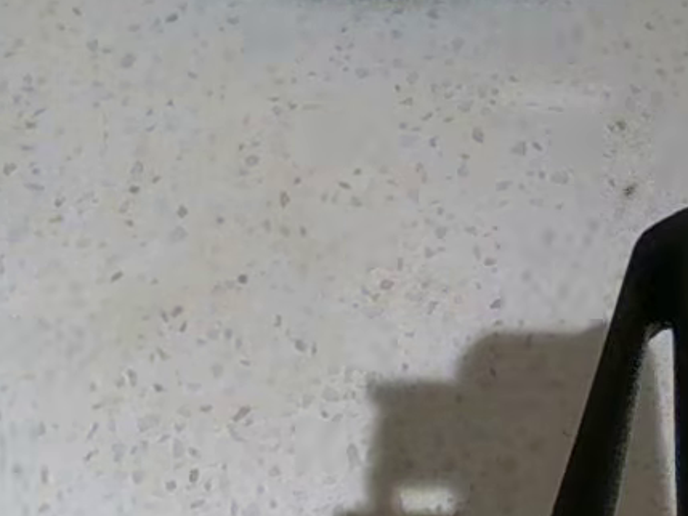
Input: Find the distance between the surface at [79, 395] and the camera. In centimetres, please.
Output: 28.0 centimetres
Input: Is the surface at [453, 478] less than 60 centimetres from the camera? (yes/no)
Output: yes
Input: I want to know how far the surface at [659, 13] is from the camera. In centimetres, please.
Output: 29.9 centimetres
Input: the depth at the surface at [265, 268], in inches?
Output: 11.2 inches
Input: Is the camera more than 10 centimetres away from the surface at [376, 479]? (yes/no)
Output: yes
